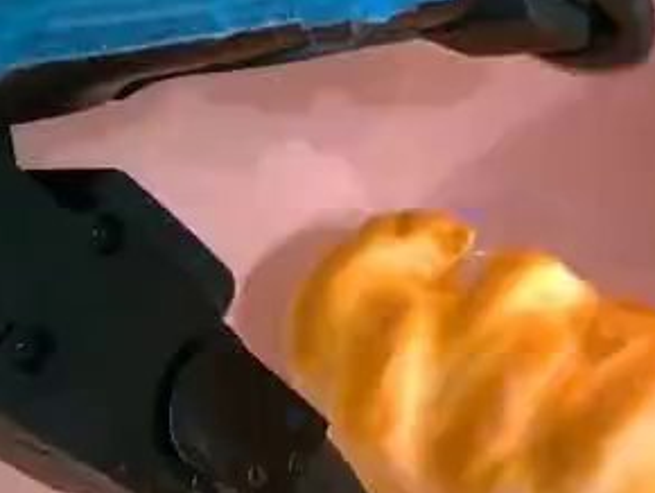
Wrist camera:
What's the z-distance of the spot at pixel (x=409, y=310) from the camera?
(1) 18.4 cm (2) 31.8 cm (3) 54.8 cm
1
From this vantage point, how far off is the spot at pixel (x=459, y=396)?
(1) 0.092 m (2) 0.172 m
2
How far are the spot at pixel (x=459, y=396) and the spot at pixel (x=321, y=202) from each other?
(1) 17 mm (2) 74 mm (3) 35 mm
2
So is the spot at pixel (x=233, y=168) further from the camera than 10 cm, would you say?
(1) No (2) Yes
2
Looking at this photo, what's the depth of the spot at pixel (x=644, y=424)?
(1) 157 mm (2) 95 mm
1
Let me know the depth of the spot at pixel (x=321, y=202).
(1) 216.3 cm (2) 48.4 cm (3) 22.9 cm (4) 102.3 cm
3
